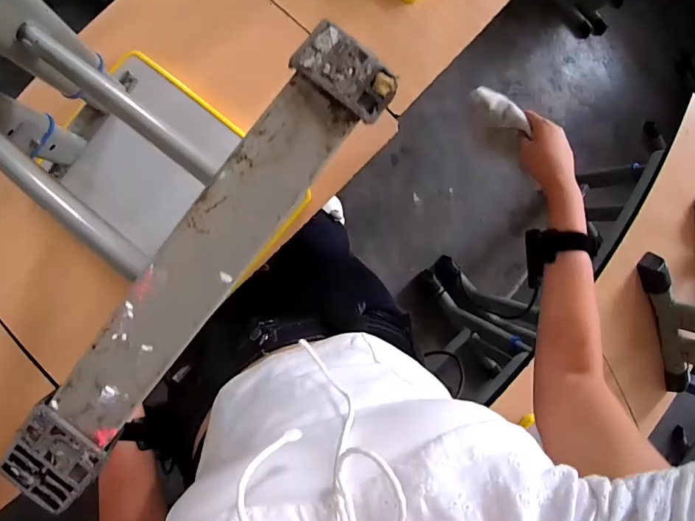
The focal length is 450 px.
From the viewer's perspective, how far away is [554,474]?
217 mm

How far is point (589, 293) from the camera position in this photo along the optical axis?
1.399 ft

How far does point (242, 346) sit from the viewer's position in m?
0.45

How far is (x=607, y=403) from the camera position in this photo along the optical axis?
31.0cm

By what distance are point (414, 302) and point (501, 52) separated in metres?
0.95

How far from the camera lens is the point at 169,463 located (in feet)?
1.56

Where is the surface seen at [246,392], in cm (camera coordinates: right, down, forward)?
(-8.6, 11.9, 38.7)

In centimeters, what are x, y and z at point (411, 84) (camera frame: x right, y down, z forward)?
(11.0, -26.9, 67.0)

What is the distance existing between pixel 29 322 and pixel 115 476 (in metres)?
0.36

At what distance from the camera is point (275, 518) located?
0.683 ft

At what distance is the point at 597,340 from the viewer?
0.40 metres

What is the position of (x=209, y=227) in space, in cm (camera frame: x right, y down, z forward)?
(-6.5, -1.6, 20.7)

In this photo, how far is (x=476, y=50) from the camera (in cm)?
142.7

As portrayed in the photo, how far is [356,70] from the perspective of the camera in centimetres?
21.1
